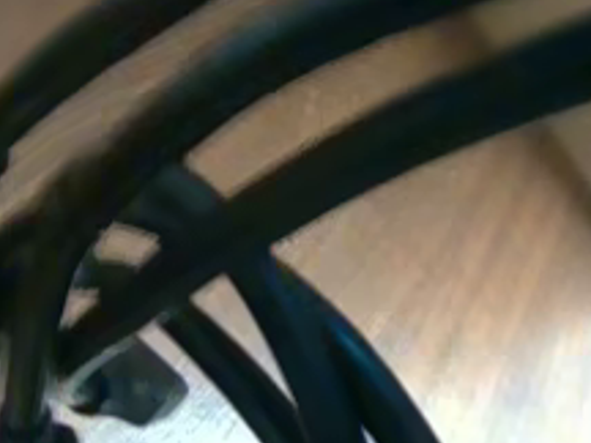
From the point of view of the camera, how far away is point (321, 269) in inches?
21.35

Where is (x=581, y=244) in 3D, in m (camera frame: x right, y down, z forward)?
(0.252, 0.022, 0.791)

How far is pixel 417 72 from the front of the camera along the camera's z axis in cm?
71.3

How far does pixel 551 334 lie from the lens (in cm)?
69.6

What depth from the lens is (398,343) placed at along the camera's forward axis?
0.563m

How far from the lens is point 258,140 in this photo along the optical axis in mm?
551

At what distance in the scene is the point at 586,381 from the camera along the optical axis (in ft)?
2.318

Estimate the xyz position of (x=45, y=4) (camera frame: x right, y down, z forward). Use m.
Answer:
(-0.132, -0.113, 0.480)

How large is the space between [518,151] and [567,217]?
76 millimetres

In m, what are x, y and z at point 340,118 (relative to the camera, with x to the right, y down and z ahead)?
(0.030, -0.068, 0.618)

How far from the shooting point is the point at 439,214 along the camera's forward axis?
654mm

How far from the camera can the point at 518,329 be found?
666mm

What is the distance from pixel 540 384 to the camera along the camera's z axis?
65.7 cm
